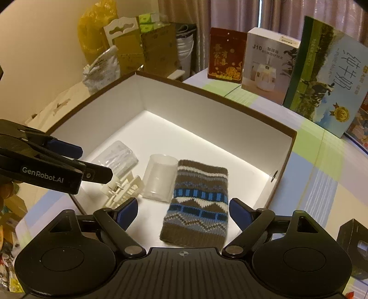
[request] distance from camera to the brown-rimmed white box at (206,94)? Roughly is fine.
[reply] ~26 cm
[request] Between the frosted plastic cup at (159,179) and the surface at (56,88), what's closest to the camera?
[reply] the frosted plastic cup at (159,179)
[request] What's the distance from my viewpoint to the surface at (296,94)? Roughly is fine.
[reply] ~36 cm
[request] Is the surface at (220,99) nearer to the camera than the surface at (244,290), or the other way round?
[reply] the surface at (244,290)
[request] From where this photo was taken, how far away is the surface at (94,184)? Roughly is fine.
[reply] ~30 cm
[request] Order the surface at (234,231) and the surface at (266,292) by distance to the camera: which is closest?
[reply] the surface at (266,292)
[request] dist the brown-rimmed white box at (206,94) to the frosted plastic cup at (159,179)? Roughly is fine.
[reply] ~16 cm
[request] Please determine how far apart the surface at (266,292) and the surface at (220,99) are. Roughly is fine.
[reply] ~26 cm
